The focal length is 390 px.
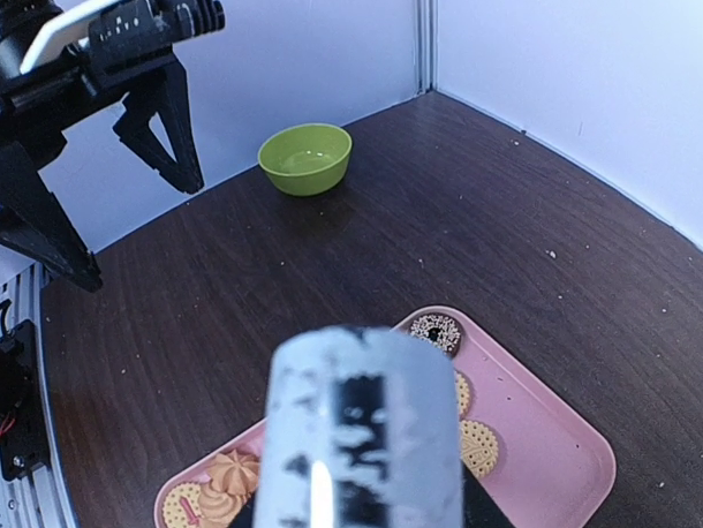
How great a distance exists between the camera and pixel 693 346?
277 millimetres

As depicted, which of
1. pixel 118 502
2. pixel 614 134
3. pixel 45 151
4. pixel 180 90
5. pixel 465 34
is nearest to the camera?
pixel 45 151

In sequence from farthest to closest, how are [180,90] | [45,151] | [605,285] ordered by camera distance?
[605,285]
[180,90]
[45,151]

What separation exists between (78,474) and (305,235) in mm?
340

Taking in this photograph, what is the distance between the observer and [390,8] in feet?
1.775

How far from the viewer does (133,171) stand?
1.530ft

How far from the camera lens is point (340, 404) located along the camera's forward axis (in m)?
0.066

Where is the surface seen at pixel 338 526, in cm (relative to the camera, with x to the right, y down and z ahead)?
(-0.2, 4.2, 5.3)

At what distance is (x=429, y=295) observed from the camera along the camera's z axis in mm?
356

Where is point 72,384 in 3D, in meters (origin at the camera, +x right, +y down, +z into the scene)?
(-0.291, 0.125, 0.322)

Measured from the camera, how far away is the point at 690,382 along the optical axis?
0.837 ft

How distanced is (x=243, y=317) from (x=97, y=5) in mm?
297

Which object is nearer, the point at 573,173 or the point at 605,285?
the point at 605,285

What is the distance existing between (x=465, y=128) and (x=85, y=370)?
0.584 m

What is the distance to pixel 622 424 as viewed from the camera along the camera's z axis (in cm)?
24.8

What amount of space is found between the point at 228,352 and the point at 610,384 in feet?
1.112

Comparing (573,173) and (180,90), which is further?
(573,173)

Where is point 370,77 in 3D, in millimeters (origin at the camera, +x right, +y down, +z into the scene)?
(30, -312, 606)

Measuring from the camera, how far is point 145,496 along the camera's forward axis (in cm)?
25.0

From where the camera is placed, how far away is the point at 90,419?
0.972ft

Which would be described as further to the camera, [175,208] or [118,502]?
[175,208]

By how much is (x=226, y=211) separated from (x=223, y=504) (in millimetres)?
339

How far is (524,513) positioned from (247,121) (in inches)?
22.29
